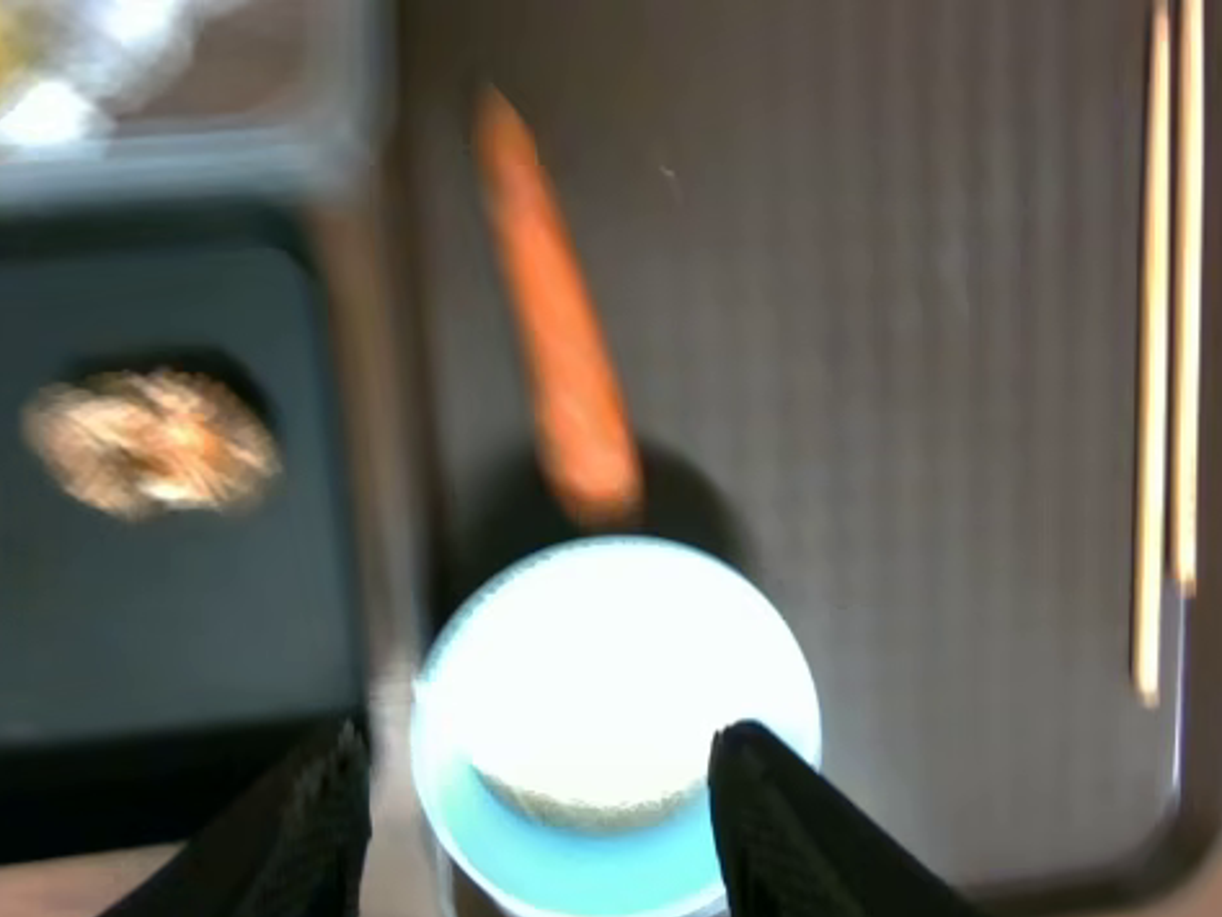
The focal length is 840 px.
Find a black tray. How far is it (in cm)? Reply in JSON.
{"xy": [21, 672], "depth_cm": 27.4}
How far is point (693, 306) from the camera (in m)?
0.281
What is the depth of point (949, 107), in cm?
28.2
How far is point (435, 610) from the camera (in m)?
0.285
